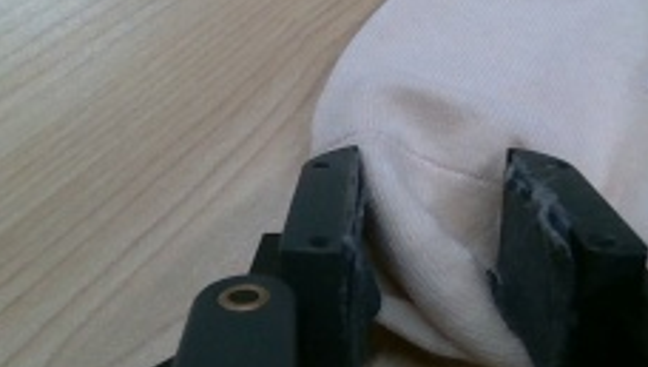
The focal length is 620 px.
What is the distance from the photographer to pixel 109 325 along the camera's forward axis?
0.105m

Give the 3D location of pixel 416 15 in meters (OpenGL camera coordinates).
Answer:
(0.018, 0.033, -0.121)

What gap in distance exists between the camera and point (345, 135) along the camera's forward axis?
0.337ft

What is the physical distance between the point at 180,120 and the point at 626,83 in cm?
8.6

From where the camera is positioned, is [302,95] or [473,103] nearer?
[473,103]

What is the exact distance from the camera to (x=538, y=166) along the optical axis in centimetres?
8.9

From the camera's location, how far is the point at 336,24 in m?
0.138

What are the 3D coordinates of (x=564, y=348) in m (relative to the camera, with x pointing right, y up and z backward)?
(0.029, -0.020, -0.072)

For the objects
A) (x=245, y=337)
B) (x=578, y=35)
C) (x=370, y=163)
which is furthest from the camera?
(x=578, y=35)

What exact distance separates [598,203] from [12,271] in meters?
0.095

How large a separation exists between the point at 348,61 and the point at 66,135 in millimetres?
56

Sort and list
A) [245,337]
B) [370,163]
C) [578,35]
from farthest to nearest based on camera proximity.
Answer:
1. [578,35]
2. [370,163]
3. [245,337]

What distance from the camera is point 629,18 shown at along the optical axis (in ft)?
0.402

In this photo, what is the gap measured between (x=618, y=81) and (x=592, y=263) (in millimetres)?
58

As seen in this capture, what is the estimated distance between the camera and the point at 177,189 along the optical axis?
118 millimetres

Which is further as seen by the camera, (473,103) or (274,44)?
(274,44)

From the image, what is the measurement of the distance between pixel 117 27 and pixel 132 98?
2.0 cm

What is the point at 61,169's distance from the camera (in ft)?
0.393

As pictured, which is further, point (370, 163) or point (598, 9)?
point (598, 9)

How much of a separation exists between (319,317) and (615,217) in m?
0.039

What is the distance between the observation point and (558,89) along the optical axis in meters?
0.110

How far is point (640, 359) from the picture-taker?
0.068 m

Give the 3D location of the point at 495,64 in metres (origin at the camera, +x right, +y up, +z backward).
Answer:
(0.032, 0.022, -0.112)
